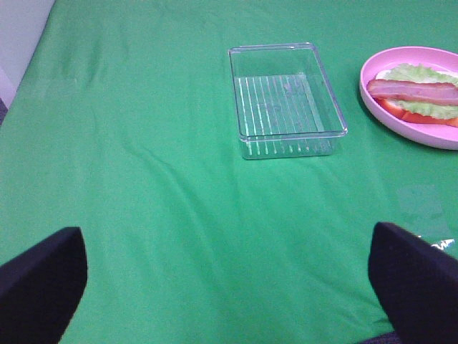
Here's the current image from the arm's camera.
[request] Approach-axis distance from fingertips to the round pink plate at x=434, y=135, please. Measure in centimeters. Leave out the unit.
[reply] 32.2
